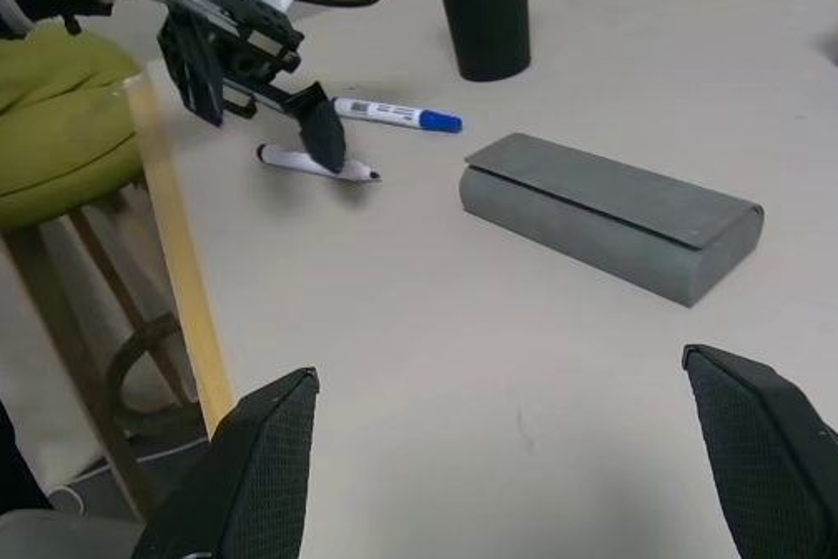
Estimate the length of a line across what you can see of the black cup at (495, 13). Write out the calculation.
Real span ≈ 6.3 cm
Edges: (448, 16), (528, 11)
Apparent span = √((528 − 448)² + (16 − 11)²) = 80 px
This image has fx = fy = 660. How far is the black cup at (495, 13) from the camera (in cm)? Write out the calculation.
Distance from the camera = focal length × real span / apparent span = 660 × 6.3 / 80 = 52.0 cm
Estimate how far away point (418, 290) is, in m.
0.344
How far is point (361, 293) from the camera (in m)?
0.352
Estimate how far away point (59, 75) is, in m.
0.947
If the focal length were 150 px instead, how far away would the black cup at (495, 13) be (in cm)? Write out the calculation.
Distance from the camera = focal length × real span / apparent span = 150 × 6.3 / 80 = 11.8 cm
